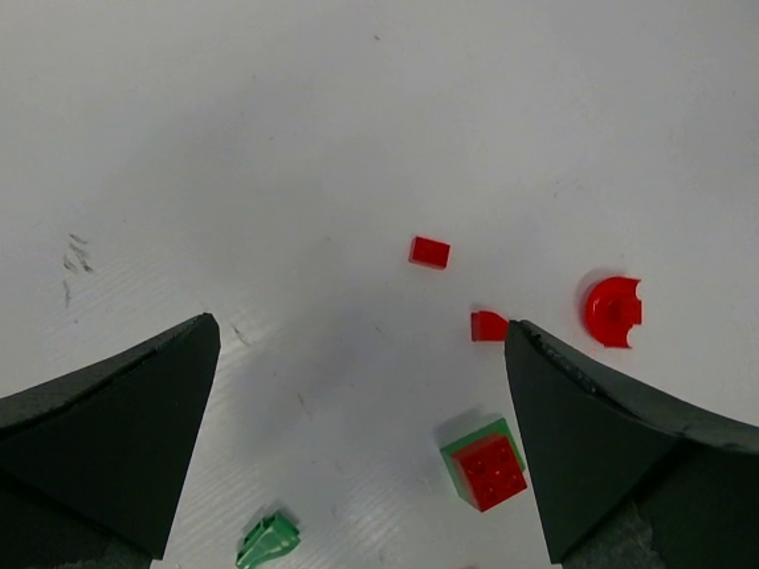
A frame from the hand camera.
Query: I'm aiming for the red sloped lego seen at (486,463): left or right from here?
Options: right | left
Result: right
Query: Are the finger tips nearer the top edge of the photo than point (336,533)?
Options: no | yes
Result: yes
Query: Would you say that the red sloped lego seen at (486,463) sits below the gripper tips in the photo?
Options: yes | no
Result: yes
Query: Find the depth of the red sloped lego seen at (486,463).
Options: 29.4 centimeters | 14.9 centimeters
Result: 29.4 centimeters
